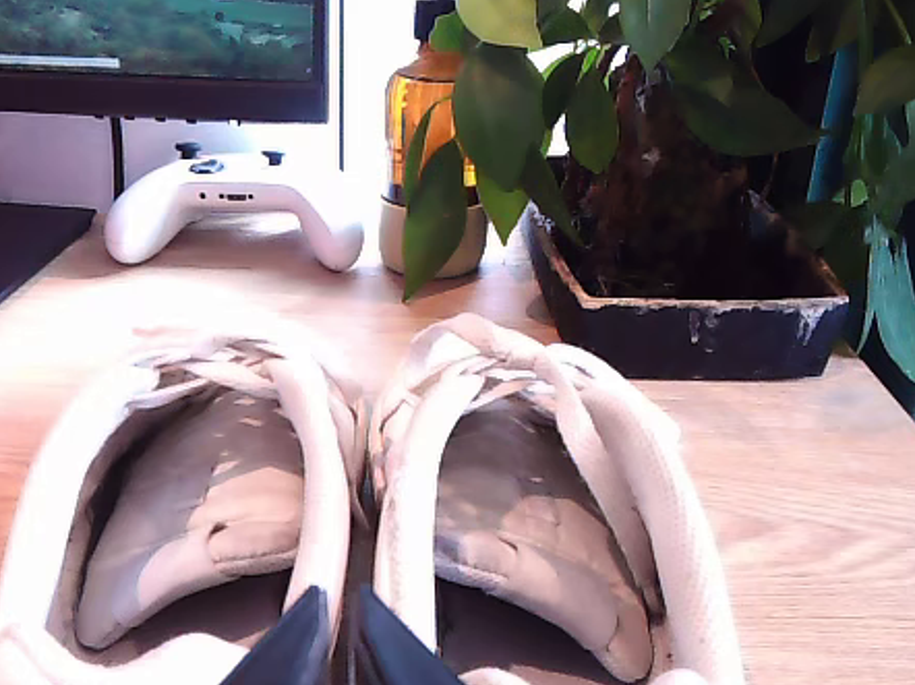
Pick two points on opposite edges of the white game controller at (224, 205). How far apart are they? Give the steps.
Actual size ~ 14.2 cm
Edges: (117, 202), (355, 209)
Apparent size = sqrt((355 - 117)**2 + (209 - 202)**2) = 238 px
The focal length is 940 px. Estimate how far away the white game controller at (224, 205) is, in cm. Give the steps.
Depth = focal length * actual size / apparent size = 940 * 14.2 / 238 = 56.1 cm
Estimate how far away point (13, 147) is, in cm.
62.7
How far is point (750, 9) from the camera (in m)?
0.386
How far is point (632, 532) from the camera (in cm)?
24.3
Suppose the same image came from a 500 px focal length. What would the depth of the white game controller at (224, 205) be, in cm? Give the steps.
Depth = focal length * actual size / apparent size = 500 * 14.2 / 238 = 29.8 cm
